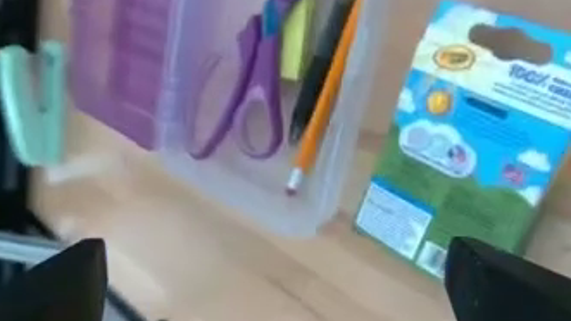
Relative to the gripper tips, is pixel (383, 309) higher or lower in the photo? In the photo, pixel (383, 309) appears lower than the gripper tips.
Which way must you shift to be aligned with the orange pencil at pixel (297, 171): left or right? My answer: right.
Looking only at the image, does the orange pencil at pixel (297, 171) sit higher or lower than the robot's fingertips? In the image, the orange pencil at pixel (297, 171) appears higher than the robot's fingertips.
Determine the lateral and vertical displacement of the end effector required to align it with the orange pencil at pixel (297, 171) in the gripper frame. Move the gripper 3.4 cm right and 6.2 cm down.
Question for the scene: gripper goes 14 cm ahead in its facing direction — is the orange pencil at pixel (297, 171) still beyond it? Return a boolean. True
